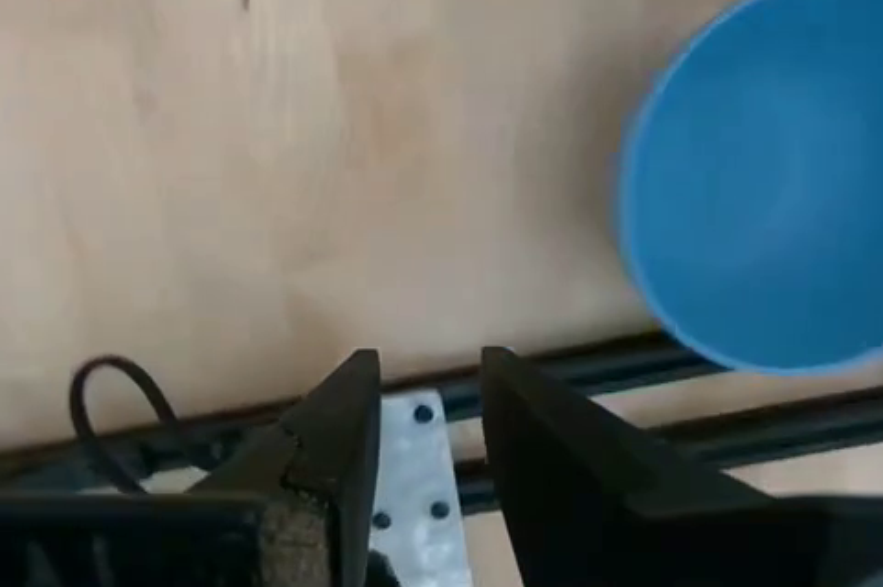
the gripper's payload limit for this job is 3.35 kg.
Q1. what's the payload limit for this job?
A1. the payload limit is 3.35 kg.

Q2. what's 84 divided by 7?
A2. 12

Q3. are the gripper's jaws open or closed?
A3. open, with a gap between them

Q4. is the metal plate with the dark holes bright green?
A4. no, the plate is a silvery grey colour.

Q5. Left/right offset of the blue bowl @ (x=790, y=193) with respect to the end effector? Answer in centimeters. Round it. Say it as you would aloud.
A5. right nineteen centimetres

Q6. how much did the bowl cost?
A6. can't tell from the photo

